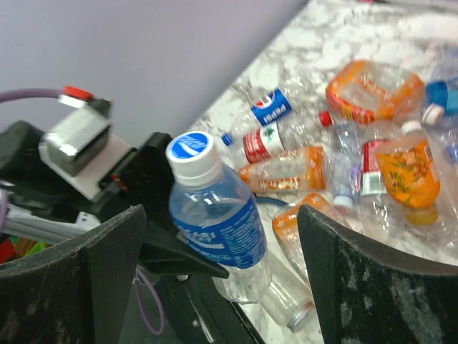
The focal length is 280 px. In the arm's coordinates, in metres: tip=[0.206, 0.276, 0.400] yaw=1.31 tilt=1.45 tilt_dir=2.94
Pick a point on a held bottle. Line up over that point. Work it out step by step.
Held bottle: at (214, 215)
Spot straight below the gripper: (343, 303)
Error right in the image ≈ -0.021 m
Error up in the image ≈ 0.013 m
Image right, in the arm's axes = (cos(yaw), sin(yaw)) = (cos(1.31), sin(1.31)) = (0.258, 0.966)
Image up, in the arm's axes = (-sin(yaw), cos(yaw)) = (-0.966, 0.258)
Move = error right × image right + error up × image up = -0.021 × (0.258, 0.966) + 0.013 × (-0.966, 0.258) = (-0.018, -0.017) m
Goal = tip + move = (0.206, 0.276) + (-0.018, -0.017) = (0.188, 0.259) m
Length of the move = √((-0.018)² + (-0.017)²) = 0.025 m
Lined up before moving (within 0.02 m)? 0.025 ≥ 0.02, so no
